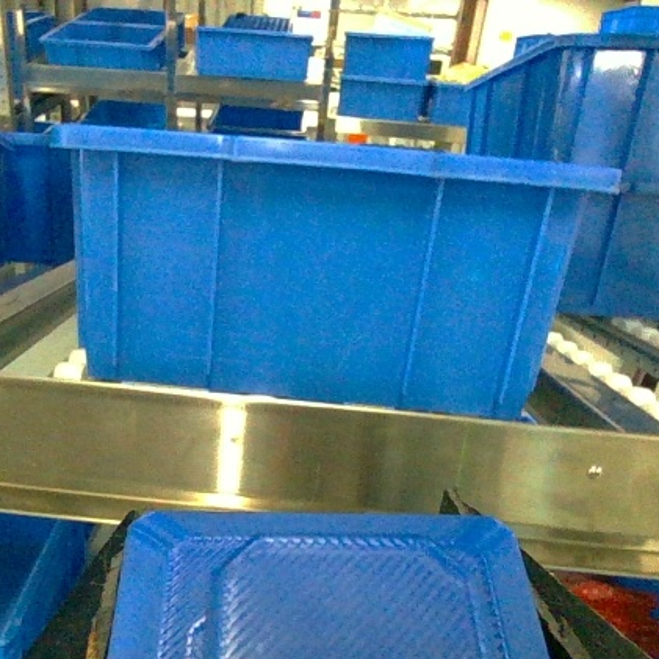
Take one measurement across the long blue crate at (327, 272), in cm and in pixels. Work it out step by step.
Actual span: about 30.9 cm
Edges: (77, 249), (556, 293)
Apparent span = sqrt((556 - 77)^2 + (293 - 249)^2) = 481 px
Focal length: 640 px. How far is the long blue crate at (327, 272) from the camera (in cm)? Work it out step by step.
Depth = focal length * actual span / apparent span = 640 * 30.9 / 481 = 41.1 cm
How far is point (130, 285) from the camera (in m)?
0.42
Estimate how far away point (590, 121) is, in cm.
74.7
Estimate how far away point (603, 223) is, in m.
0.78
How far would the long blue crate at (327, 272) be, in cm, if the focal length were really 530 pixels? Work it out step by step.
Depth = focal length * actual span / apparent span = 530 * 30.9 / 481 = 34.0 cm
